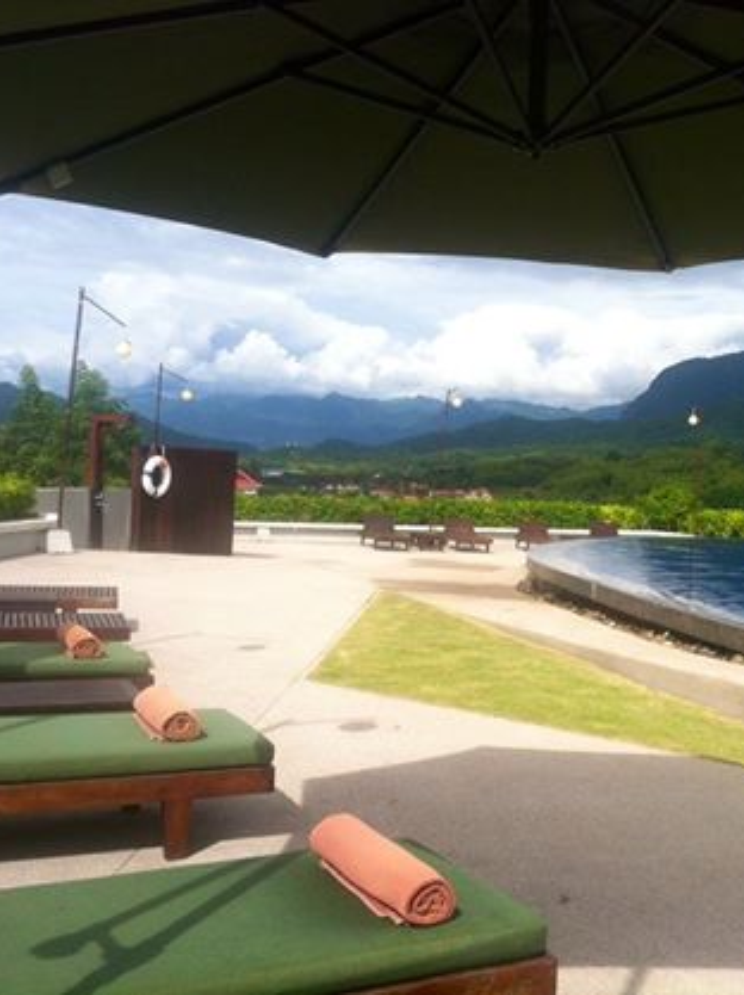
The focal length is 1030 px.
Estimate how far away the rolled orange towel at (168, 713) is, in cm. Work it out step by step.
Endpoints: (139, 691), (196, 739)
Actual size ≈ 35.6 cm
Apparent size = √((196 - 139)² + (739 - 691)²) = 75 px
Distance = focal length · actual size / apparent size = 1030 · 35.6 / 75 = 488.9 cm
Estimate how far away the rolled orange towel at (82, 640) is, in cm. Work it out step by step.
Endpoints: (61, 641), (102, 641)
Actual size ≈ 27.3 cm
Apparent size = 102 - 61 = 41 px
Distance = focal length · actual size / apparent size = 1030 · 27.3 / 41 = 685.8 cm
